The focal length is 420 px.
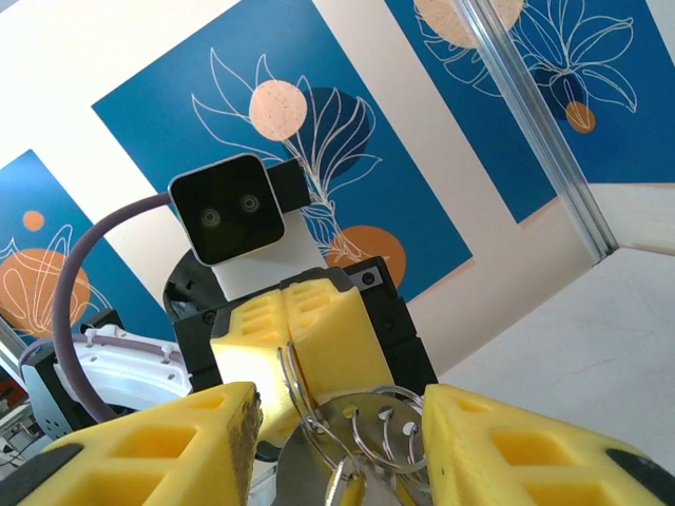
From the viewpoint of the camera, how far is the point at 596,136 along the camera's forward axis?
0.69m

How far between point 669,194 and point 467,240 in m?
0.32

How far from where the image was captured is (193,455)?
0.202 ft

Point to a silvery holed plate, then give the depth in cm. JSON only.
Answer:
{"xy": [364, 422], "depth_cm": 10.7}

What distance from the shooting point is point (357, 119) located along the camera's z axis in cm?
74.5

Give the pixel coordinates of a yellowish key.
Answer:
[353, 491]

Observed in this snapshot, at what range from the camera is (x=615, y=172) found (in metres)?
0.70

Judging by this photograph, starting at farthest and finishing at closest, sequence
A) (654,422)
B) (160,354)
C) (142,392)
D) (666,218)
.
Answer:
1. (666,218)
2. (654,422)
3. (160,354)
4. (142,392)

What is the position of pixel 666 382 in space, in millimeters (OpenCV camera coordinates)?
(398, 156, 494)

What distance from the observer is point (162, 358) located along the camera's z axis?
1.163 ft

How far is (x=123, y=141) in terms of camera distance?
701mm

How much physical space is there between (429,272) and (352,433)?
72.1cm

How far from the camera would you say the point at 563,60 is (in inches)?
25.50

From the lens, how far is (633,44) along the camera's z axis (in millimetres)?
532

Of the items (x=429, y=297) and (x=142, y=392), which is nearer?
(x=142, y=392)

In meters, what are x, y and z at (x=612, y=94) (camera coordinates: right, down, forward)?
(0.409, -0.234, 0.606)

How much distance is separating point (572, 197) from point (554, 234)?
0.08 metres

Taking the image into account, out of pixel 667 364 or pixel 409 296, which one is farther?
pixel 409 296

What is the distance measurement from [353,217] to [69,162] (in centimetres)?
49.9
